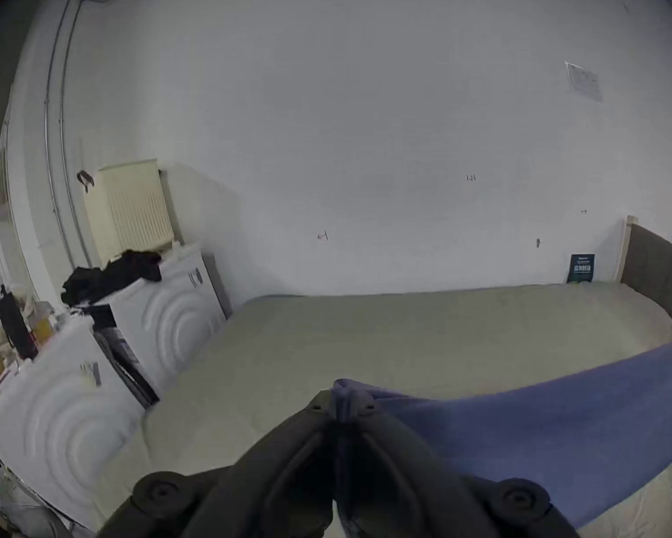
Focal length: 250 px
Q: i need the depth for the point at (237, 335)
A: ~92.9 centimeters.
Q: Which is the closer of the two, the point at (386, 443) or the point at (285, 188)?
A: The point at (386, 443).
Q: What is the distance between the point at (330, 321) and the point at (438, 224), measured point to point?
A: ~58.5 centimeters.
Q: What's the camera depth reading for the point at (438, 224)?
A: ~97.0 centimeters.
